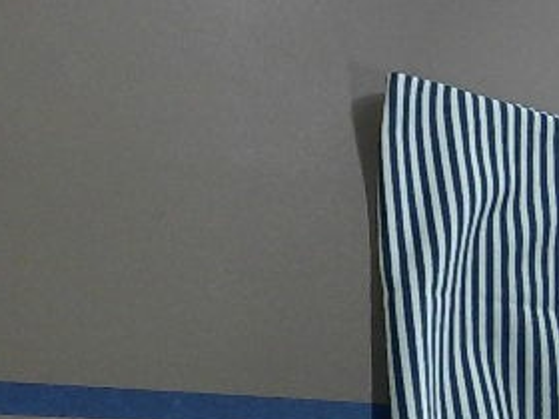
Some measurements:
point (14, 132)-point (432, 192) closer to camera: point (14, 132)
